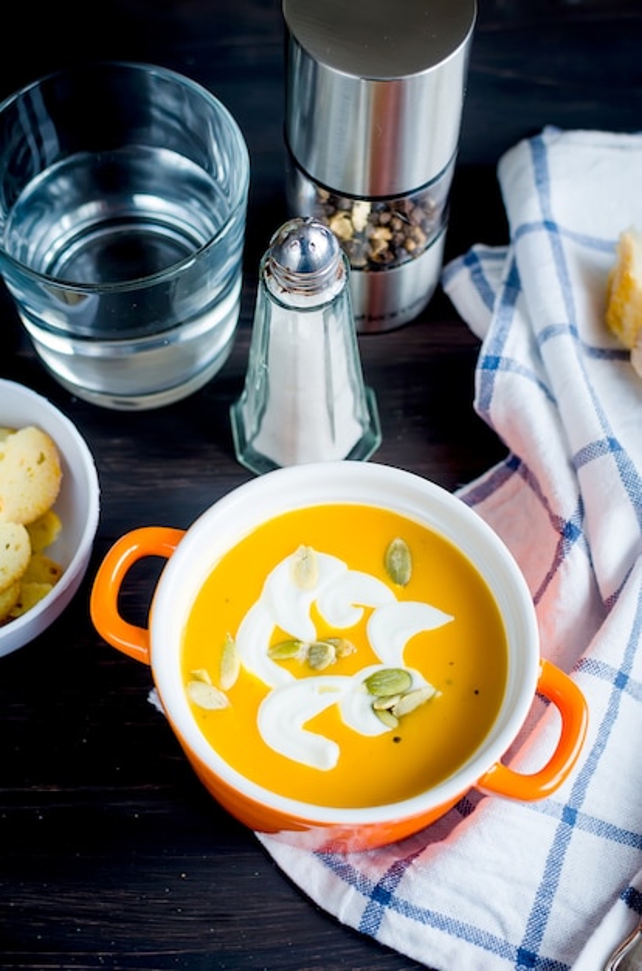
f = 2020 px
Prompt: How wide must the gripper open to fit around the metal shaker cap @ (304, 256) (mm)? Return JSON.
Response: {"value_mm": 25}

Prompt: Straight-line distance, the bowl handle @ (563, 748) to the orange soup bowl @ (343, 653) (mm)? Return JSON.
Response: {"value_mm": 76}

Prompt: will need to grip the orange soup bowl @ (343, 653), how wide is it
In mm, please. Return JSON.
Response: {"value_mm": 162}

